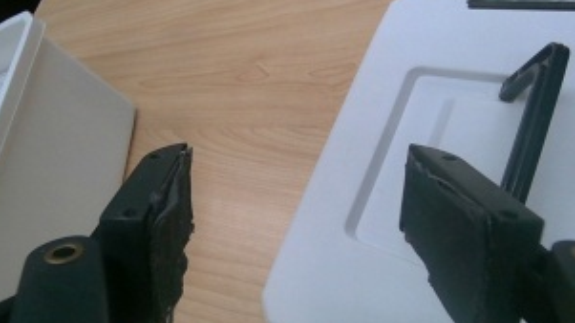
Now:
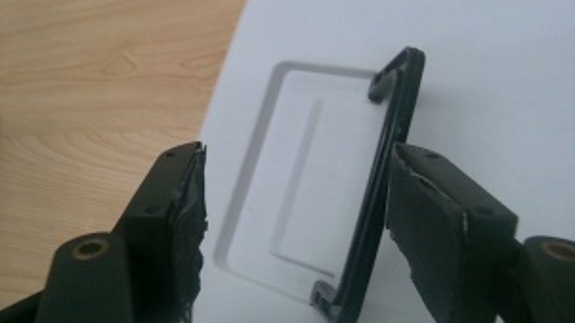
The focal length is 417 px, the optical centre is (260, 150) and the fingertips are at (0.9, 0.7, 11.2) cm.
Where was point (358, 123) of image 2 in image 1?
[489, 120]
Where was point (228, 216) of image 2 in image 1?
[359, 195]
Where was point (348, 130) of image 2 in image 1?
[480, 126]
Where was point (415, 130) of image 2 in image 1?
[554, 126]
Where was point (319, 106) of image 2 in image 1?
[450, 105]
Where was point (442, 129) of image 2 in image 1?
out of view
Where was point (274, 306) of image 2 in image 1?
[405, 275]
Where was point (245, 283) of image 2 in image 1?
[374, 252]
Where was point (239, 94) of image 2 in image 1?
[373, 93]
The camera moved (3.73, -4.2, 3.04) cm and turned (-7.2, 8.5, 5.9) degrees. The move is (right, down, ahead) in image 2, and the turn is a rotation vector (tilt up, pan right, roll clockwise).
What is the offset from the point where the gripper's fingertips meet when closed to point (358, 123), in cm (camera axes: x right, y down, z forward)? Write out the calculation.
Same point in image 1: (489, 120)
Lens distortion: small
Without the rotation = (489, 120) rotated by (7.2, -8.5, -5.9) degrees = (411, 51)
Disparity in y = 51 − 123 = -72 px
Pixels from centre = 51 − 150 = -99 px
Depth = (focal length × move down − pixels from centre × move ahead) / disparity = (417 × (-4.2) − (-99) × 3.04) / (-72) = (-1751.4 − (-300.96)) / (-72) = -1450.44 / (-72) = 20.1 cm
Right of the camera = (x − centre x) × depth / focal length = (358 − 260) × 20.1 / 417 = 4.7 cm
Down from the camera = (y − centre y) × depth / focal length = (123 − 150) × 20.1 / 417 = -1.3 cm
From the fingertips = (right, down, depth) − fingertips = (4.7, -1.3, 20.1) − (0.9, 0.7, 11.2) = (3.8, -2.0, 8.9) cm
Is that point where the fingertips would close? no
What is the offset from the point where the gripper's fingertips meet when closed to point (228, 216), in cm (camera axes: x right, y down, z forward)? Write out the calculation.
Same point in image 1: (359, 195)
Lens distortion: small
Without the rotation = (359, 195) rotated by (7.2, -8.5, -5.9) degrees = (296, 135)
Disparity in y = 135 − 216 = -81 px
Pixels from centre = 135 − 150 = -15 px
Depth = (focal length × move down − pixels from centre × move ahead) / disparity = (417 × (-4.2) − (-15) × 3.04) / (-81) = (-1751.4 − (-45.6)) / (-81) = -1705.8 / (-81) = 21.1 cm
Right of the camera = (x − centre x) × depth / focal length = (228 − 260) × 21.1 / 417 = -1.6 cm
Down from the camera = (y − centre y) × depth / focal length = (216 − 150) × 21.1 / 417 = 3.3 cm
From the fingertips = (right, down, depth) − fingertips = (-1.6, 3.3, 21.1) − (0.9, 0.7, 11.2) = (-2.5, 2.6, 9.9) cm
Is that point where the fingertips would close? no
